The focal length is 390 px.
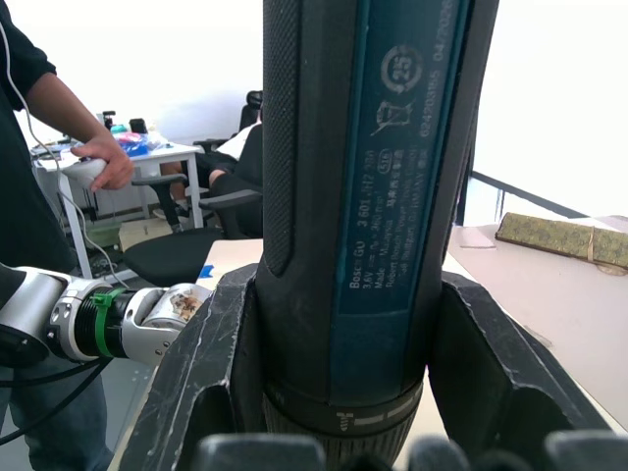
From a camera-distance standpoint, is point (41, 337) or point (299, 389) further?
point (41, 337)

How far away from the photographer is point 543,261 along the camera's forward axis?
573 mm

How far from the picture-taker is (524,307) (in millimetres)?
458

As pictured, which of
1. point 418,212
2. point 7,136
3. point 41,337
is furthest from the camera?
point 7,136

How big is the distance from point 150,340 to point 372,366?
0.867 ft

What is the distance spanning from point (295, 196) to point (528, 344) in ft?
0.145

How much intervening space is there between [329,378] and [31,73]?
841mm

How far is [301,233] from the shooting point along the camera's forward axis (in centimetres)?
6.3

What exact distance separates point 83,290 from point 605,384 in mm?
459

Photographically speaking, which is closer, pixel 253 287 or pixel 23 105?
pixel 253 287

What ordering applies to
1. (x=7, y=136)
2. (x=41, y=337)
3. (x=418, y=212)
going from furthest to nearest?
1. (x=7, y=136)
2. (x=41, y=337)
3. (x=418, y=212)

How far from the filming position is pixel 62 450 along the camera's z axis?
79.8cm

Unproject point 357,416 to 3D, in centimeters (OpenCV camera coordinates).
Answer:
(0.8, 3.5, 7.5)

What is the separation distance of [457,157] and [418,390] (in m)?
0.049

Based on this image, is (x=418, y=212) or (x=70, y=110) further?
(x=70, y=110)

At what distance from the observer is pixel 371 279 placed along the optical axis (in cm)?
6.4

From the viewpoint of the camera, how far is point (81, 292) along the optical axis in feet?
1.046

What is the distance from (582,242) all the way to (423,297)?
0.629 m

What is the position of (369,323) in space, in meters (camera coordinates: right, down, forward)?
(0.009, 0.015, 0.067)

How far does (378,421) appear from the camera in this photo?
0.076m

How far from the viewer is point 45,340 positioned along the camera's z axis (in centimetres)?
30.6

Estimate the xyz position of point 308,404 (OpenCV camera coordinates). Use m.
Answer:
(-0.002, 0.033, 0.075)

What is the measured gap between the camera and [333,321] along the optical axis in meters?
0.067
